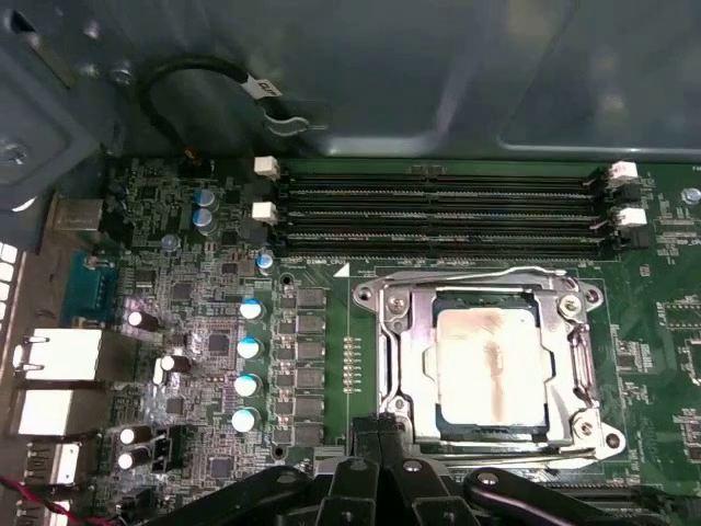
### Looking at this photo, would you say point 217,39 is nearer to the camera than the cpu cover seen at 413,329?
yes

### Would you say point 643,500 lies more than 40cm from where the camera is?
no

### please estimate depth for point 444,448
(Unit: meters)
0.160

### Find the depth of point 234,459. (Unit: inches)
6.3

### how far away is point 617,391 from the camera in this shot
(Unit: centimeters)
16.9

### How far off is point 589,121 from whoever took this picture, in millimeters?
171

